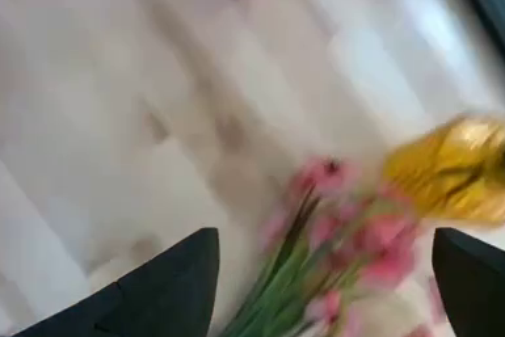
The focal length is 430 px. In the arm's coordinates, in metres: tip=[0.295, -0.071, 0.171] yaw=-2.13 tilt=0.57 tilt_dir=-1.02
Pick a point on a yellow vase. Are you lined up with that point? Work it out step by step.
Yellow vase: at (444, 168)
Where the gripper would land: (235, 242)
Error right in the picture ≈ 0.120 m
Error up in the picture ≈ 0.047 m
Picture right, in the arm's axes = (cos(yaw), sin(yaw)) = (cos(-2.13), sin(-2.13)) = (-0.531, -0.848)
Picture up, in the arm's axes = (-sin(yaw), cos(yaw)) = (0.848, -0.531)
Move = error right × picture right + error up × picture up = 0.120 × (-0.531, -0.848) + 0.047 × (0.848, -0.531) = (-0.024, -0.127) m
Target = tip + move = (0.295, -0.071) + (-0.024, -0.127) = (0.271, -0.198) m
Length of the move = √((-0.024)² + (-0.127)²) = 0.129 m
Lined up (within 0.02 m)? 0.129 ≥ 0.02, so no
